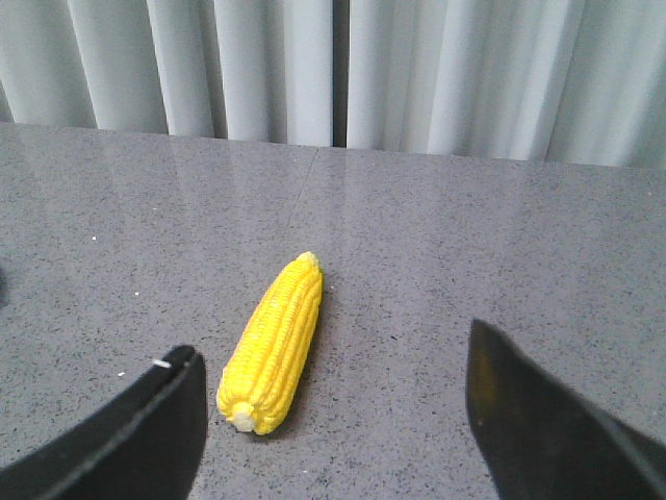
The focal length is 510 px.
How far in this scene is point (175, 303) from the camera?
0.450 metres

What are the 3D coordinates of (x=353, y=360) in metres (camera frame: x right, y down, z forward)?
(0.018, 0.096, 0.401)

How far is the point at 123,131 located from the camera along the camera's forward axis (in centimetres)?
75.7

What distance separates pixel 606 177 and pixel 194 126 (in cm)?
56.5

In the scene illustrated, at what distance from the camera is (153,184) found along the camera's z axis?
24.73 inches

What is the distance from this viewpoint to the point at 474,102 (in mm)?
682

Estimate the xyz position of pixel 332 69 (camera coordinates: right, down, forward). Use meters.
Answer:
(0.004, -0.222, 0.677)

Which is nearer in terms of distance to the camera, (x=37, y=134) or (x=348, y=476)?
(x=348, y=476)

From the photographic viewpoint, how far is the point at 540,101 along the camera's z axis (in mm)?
657

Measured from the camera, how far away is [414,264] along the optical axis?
505mm

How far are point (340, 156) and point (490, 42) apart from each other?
235 mm

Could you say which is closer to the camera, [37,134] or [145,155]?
[145,155]

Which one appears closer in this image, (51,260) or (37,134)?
(51,260)

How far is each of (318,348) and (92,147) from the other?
1.596 feet

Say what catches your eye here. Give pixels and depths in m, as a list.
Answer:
- corn [273,345]: 0.351 m

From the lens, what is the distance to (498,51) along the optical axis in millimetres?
646

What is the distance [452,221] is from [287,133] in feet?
0.977

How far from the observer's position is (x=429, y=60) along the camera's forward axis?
2.146ft
